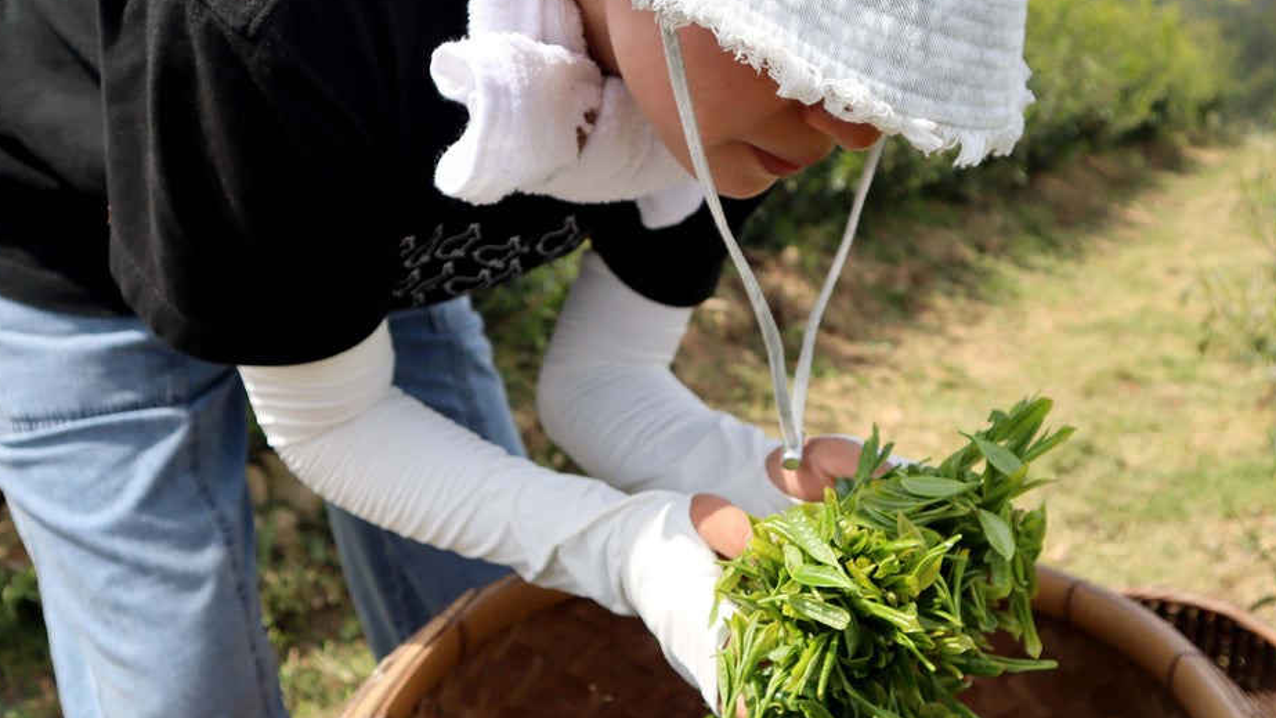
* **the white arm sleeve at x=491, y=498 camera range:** 1052 millimeters
